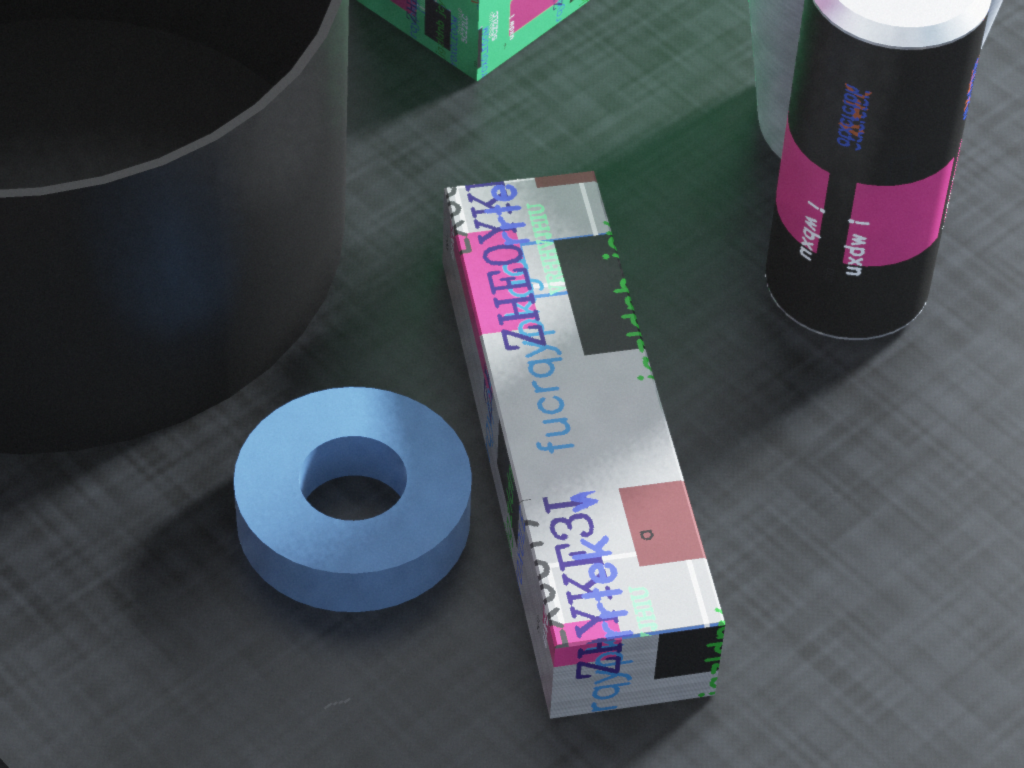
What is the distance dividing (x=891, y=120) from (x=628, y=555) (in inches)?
5.87

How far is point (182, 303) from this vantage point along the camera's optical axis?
32.85 inches

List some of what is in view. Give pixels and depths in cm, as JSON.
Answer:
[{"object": "box", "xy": [579, 448], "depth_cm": 82.7}]

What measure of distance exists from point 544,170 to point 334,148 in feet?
0.340

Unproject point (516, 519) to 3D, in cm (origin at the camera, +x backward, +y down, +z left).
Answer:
(-82.5, 3.9, -0.1)

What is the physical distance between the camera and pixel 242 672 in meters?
0.816

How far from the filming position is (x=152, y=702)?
809 mm

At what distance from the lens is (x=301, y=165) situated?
0.841 meters

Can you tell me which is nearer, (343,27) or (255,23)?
(343,27)

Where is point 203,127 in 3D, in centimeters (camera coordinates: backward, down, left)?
(-95.3, -8.6, 10.3)

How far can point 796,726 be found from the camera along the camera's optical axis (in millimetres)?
810

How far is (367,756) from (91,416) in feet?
0.460

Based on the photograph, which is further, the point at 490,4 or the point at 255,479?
the point at 490,4

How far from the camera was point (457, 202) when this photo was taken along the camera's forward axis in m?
0.889

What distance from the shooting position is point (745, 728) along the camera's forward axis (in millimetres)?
809

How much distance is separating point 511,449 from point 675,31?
0.230 meters

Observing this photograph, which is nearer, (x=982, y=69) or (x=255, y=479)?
(x=255, y=479)

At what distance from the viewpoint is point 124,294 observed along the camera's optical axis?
0.819 metres
